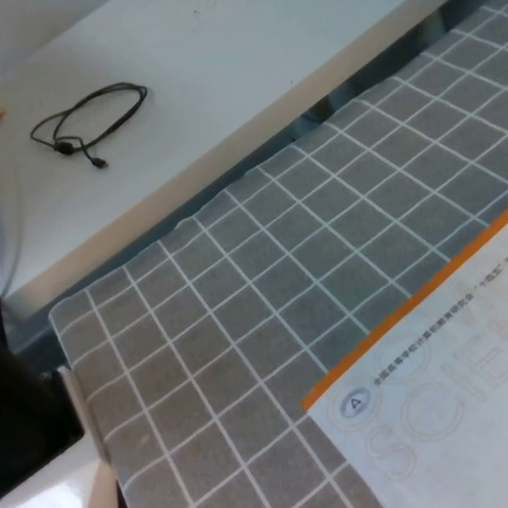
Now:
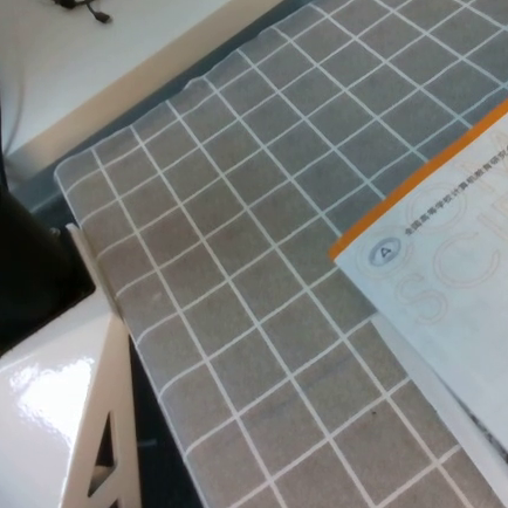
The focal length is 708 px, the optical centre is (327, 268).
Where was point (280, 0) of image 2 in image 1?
[265, 139]
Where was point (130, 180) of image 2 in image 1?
[122, 320]
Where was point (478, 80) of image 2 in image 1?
[449, 213]
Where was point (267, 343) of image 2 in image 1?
[254, 486]
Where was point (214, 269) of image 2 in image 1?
[202, 408]
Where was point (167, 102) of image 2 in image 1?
[159, 242]
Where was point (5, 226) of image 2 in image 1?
out of view
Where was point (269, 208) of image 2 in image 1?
[255, 343]
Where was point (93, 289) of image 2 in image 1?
[81, 434]
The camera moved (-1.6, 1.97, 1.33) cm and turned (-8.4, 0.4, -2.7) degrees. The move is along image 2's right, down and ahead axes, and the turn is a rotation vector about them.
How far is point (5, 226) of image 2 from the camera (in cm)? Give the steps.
Same point in image 1: out of view, so can't triangulate
Depth ≈ 46.3 cm
